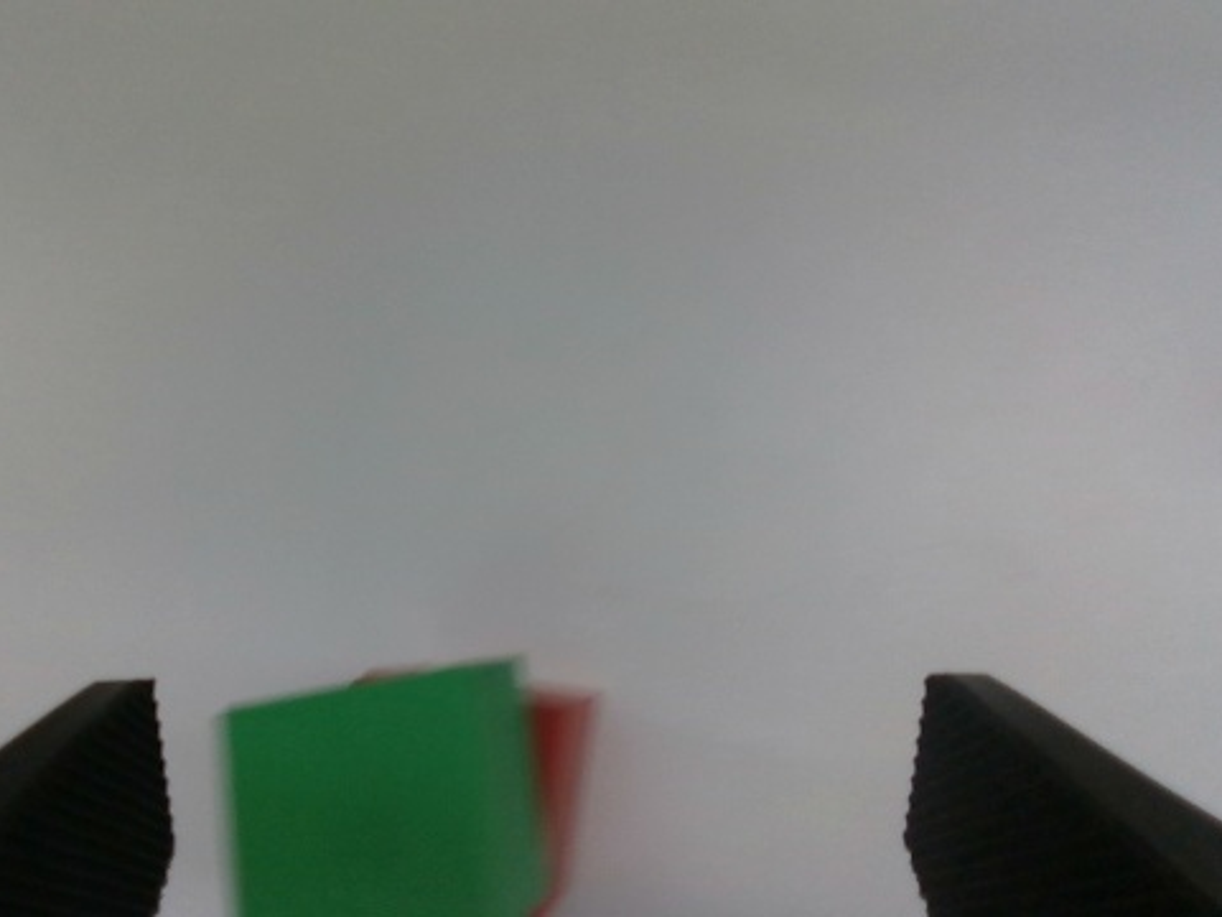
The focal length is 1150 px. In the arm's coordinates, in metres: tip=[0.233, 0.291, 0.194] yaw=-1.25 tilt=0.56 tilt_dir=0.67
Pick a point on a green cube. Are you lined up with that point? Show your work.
Green cube: at (383, 829)
Where the gripper would land: (678, 701)
Error right in the image ≈ -0.047 m
Error up in the image ≈ -0.020 m
Image right, in the arm's axes = (cos(yaw), sin(yaw)) = (cos(-1.25), sin(-1.25)) = (0.315, -0.949)
Image up, in the arm's axes = (-sin(yaw), cos(yaw)) = (0.949, 0.315)
Move = error right × image right + error up × image up = -0.047 × (0.315, -0.949) + (-0.020) × (0.949, 0.315) = (-0.034, 0.038) m
Target = tip + move = (0.233, 0.291) + (-0.034, 0.038) = (0.199, 0.329) m
Length of the move = √((-0.034)² + 0.038²) = 0.051 m
Lined up (within 0.02 m)? 0.051 ≥ 0.02, so no
